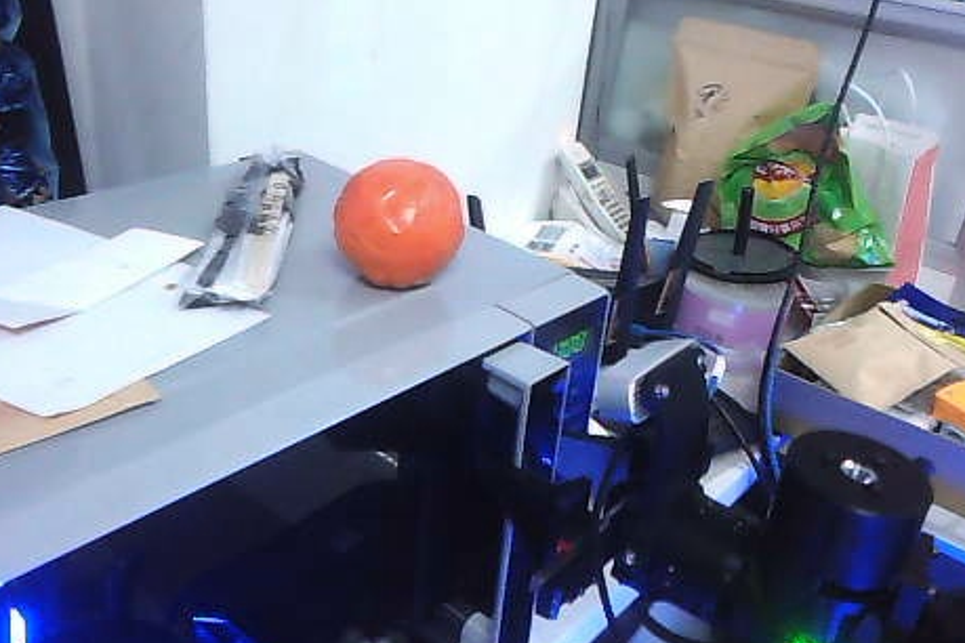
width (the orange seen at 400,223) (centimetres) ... 7.5
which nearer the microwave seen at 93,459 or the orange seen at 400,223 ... microwave
